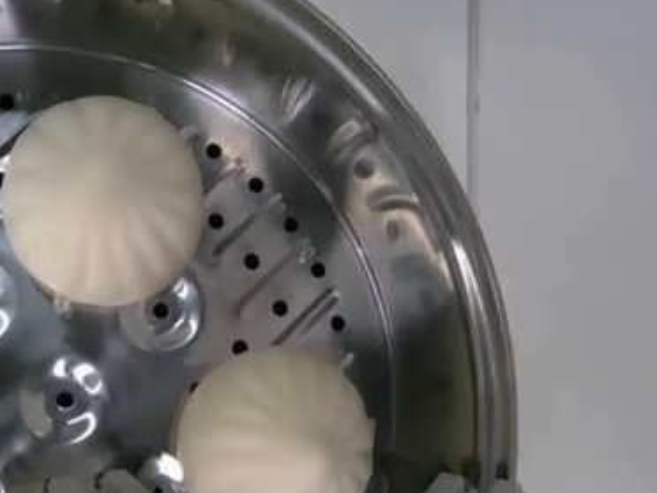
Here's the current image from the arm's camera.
How wide do my fingers need to spread to hold the steamed baozi? No need to be exact.
0.07 m.
What's the depth to the steamed baozi? No need to be exact.
0.19 m.
